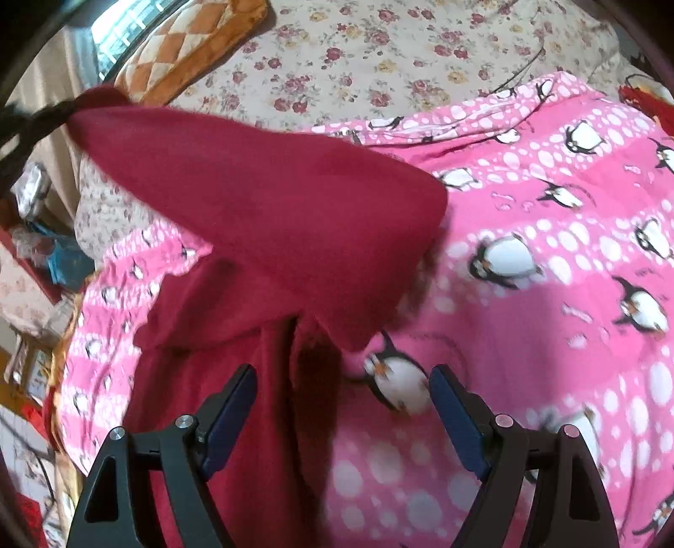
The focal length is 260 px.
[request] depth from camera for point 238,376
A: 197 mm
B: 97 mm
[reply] B
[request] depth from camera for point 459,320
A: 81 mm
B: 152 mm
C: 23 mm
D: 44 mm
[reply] B
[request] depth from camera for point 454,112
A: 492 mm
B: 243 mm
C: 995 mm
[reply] B
